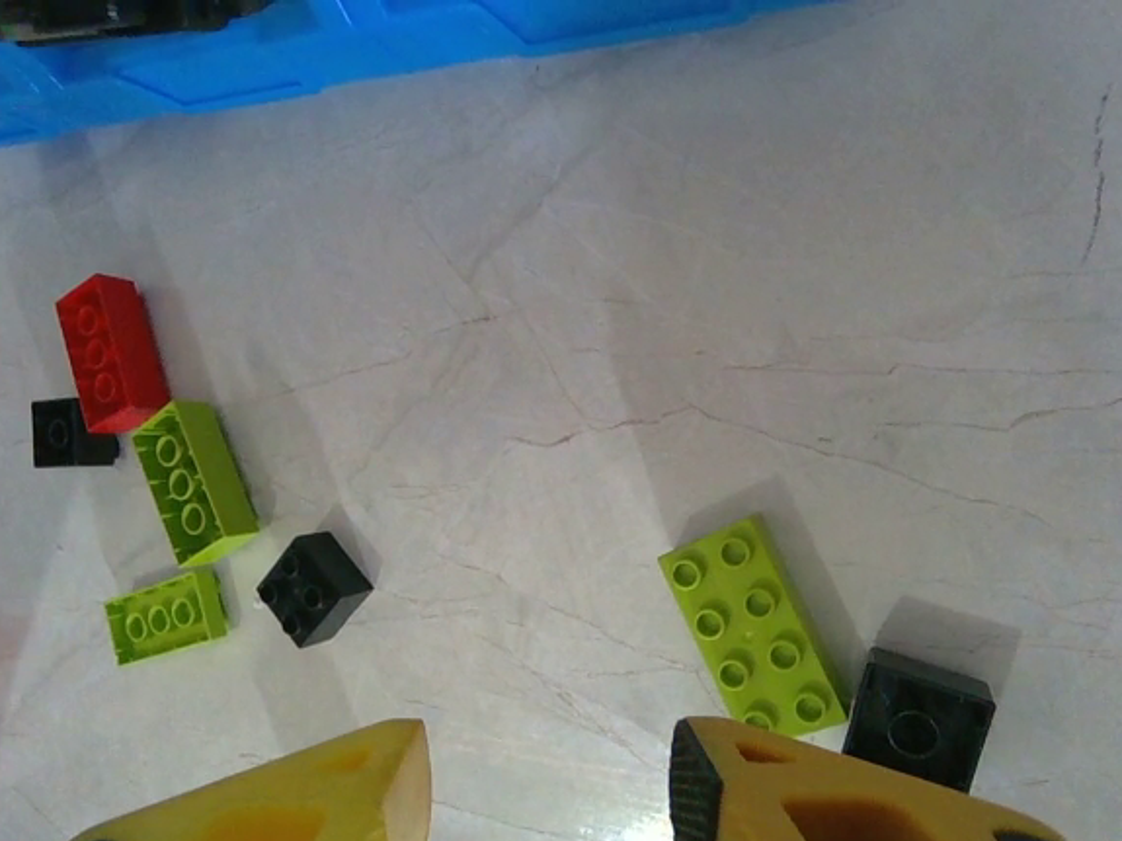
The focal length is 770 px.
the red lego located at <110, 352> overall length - 3 inches
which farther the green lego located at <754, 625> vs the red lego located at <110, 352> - The red lego
